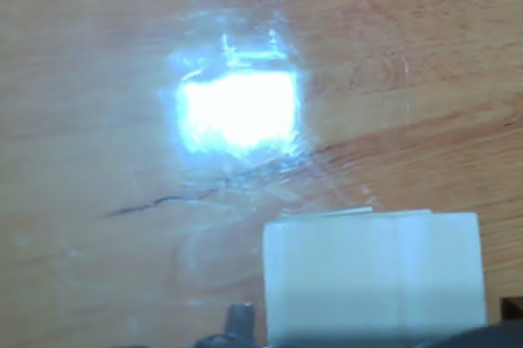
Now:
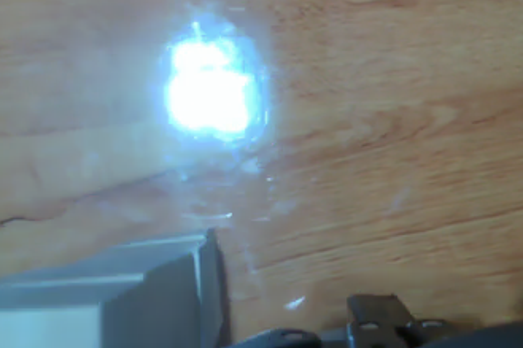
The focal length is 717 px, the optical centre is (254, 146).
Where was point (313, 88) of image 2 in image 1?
[454, 71]
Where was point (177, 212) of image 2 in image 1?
[324, 191]
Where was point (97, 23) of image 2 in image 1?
[244, 10]
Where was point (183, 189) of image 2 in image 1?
[330, 169]
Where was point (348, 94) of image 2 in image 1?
[488, 76]
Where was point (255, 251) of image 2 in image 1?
hidden
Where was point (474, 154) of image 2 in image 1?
out of view
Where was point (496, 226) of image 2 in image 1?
out of view
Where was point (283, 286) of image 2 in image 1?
hidden
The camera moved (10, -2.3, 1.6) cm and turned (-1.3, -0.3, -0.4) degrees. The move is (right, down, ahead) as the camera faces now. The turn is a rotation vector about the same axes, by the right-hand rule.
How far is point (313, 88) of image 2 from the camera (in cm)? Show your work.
Same point in image 1: (454, 71)
Lens distortion: small
Without the rotation = (454, 71) rotated by (1.3, 0.3, 0.4) degrees = (459, 56)
Shift in x = 459 - 313 = 146 px
Pixels from centre = 459 - 254 = 205 px
Depth = (focal length × move right - pixels from centre × move ahead) / shift = (717 × 10 - 205 × 1.6) / 146 = (7170 - 328) / 146 = 6842 / 146 = 46.9 cm
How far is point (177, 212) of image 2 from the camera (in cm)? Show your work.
Same point in image 1: (324, 191)
Lens distortion: small
Without the rotation = (324, 191) rotated by (1.3, 0.3, 0.4) degrees = (327, 175)
Shift in x = 327 - 177 = 150 px
Pixels from centre = 327 - 254 = 73 px
Depth = (focal length × move right - pixels from centre × move ahead) / shift = (717 × 10 - 73 × 1.6) / 150 = (7170 - 116.8) / 150 = 7053.2 / 150 = 47.0 cm
